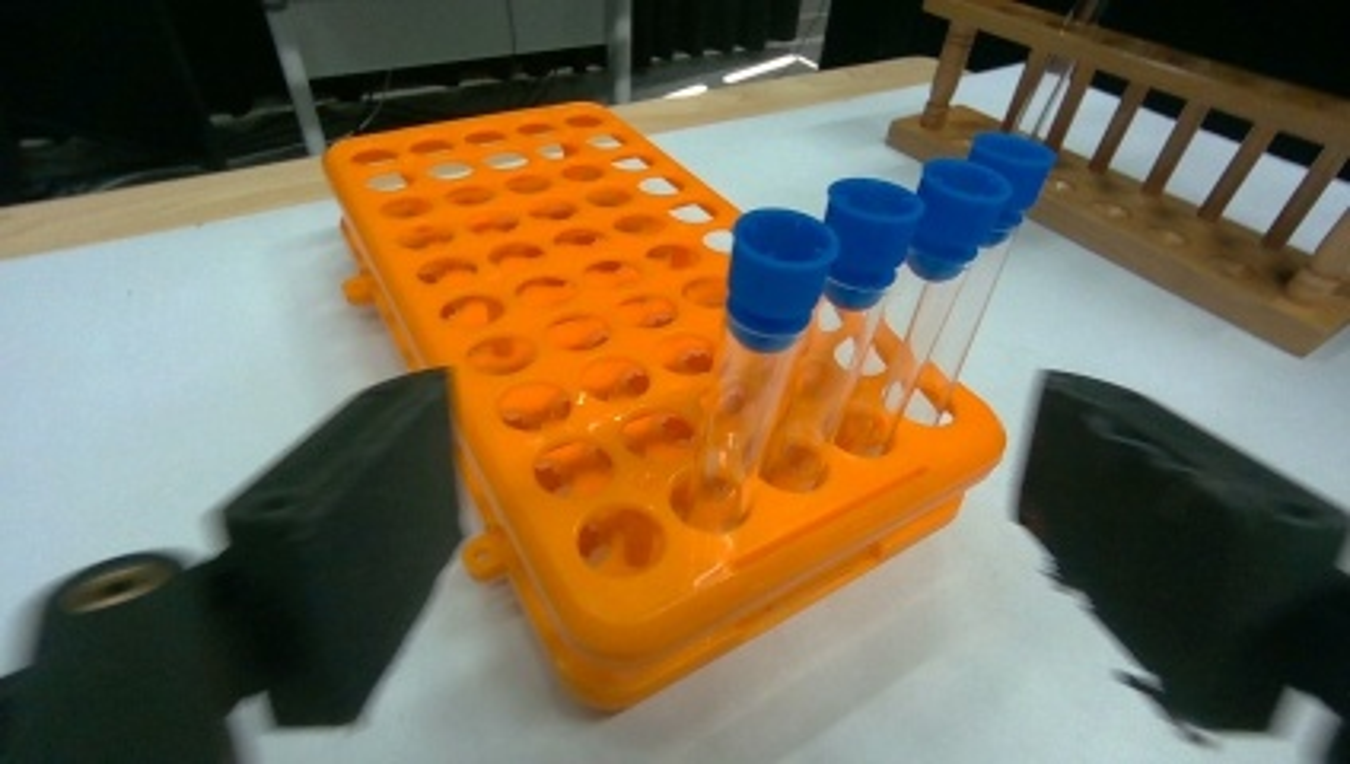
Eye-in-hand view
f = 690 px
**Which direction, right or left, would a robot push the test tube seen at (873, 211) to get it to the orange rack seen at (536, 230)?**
left

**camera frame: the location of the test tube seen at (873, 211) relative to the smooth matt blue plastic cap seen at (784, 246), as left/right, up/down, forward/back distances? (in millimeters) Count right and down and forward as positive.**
[+17, -8, +10]

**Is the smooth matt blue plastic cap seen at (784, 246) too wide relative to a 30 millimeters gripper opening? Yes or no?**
no

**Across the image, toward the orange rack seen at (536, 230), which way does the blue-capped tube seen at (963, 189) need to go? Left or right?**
left

